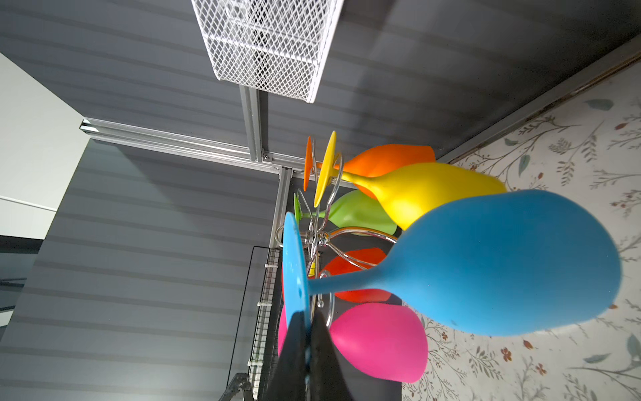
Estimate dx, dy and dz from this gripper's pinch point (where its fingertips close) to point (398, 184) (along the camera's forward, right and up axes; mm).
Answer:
(121, 87, 60)

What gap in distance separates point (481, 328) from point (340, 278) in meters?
0.078

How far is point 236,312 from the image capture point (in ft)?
1.922

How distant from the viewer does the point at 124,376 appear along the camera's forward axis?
515 millimetres

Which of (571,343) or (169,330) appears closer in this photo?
(571,343)

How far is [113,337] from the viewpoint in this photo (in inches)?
20.83

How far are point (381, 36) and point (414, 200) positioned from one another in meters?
0.234

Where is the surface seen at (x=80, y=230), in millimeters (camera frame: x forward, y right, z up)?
(574, -583, -84)

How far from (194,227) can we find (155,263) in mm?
123

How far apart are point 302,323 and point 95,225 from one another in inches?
29.36

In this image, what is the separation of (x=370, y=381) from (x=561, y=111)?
2.189ft

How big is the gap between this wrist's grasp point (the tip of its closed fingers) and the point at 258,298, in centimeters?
56.5

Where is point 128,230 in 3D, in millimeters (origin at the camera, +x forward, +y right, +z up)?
(592, -475, -87)

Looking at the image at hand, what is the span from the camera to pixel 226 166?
2.238 feet

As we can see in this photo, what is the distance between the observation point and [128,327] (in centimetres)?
53.9

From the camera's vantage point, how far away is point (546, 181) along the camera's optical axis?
0.321 meters

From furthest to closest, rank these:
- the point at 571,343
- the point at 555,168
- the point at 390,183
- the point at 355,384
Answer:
the point at 355,384, the point at 555,168, the point at 571,343, the point at 390,183

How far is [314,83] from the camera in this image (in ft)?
0.735

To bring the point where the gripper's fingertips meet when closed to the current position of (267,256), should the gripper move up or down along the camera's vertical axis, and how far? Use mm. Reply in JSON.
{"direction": "down", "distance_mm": 102}

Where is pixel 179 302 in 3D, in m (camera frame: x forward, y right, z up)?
(0.570, -0.327, -0.254)

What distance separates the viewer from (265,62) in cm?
20.8

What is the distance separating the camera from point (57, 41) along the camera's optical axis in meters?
0.387

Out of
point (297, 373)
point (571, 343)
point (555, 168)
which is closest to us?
point (297, 373)

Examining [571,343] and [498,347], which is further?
[498,347]

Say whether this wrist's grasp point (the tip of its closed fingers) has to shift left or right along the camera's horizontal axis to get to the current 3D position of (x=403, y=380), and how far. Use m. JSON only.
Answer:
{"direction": "right", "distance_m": 0.117}

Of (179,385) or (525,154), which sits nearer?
(525,154)

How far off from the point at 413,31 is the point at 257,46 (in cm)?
22.9
